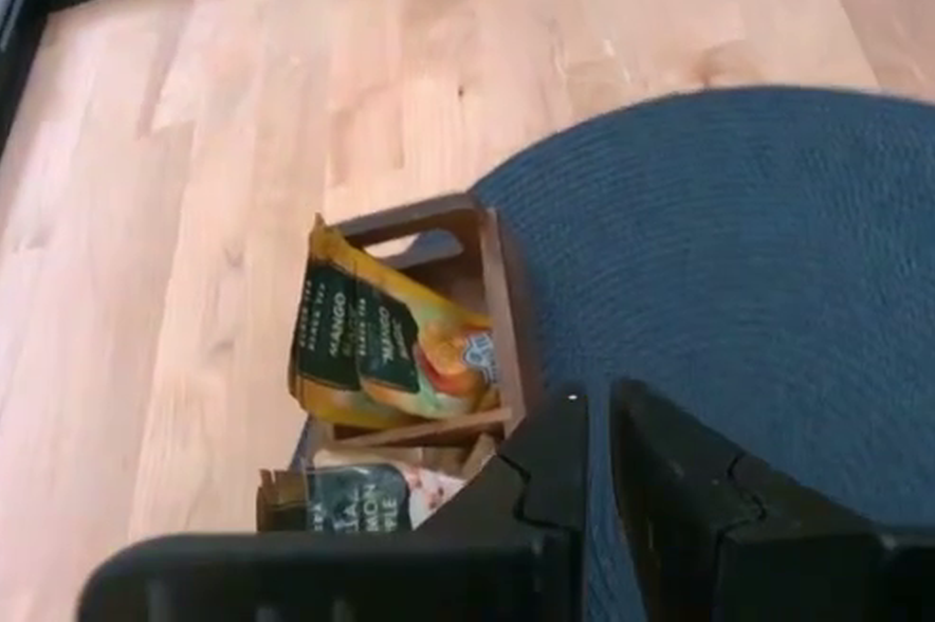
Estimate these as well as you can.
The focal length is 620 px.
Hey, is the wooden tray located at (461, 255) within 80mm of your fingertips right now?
no
